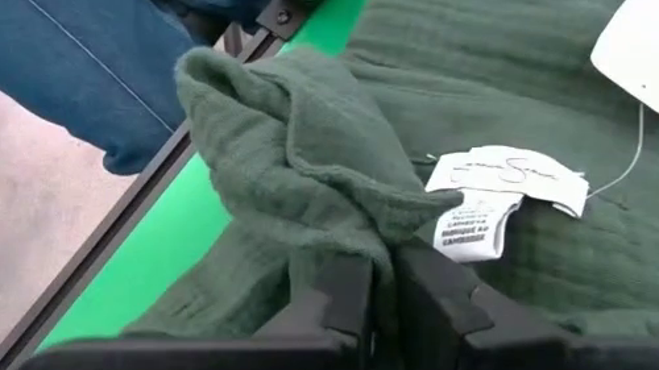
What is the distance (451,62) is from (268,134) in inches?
3.15

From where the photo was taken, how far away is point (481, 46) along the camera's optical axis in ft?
0.497

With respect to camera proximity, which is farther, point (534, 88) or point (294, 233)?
point (534, 88)

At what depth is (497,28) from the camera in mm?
152

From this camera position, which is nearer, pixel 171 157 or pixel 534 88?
pixel 534 88

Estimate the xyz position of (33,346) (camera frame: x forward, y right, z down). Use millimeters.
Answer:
(222, -155, 85)

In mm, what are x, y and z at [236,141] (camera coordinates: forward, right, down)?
(110, -24, -11)

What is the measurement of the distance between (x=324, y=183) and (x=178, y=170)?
0.501 ft

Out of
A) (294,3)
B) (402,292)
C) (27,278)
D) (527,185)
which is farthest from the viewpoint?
(27,278)

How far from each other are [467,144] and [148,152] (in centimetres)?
33.9

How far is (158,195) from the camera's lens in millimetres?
230

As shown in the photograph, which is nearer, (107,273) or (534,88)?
(534,88)

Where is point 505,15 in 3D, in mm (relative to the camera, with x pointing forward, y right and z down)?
(152, 64, -61)

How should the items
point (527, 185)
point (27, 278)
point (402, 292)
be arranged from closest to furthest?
point (402, 292)
point (527, 185)
point (27, 278)

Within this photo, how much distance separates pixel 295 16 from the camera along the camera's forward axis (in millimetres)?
227

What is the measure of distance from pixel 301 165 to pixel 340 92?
0.103 ft

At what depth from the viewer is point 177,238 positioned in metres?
0.223

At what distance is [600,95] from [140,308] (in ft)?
0.730

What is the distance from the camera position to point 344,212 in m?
0.097

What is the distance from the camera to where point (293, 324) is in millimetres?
61

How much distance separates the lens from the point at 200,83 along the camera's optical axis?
0.386 feet

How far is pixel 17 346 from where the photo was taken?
22.7 cm

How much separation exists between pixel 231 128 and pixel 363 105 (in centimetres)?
3.7
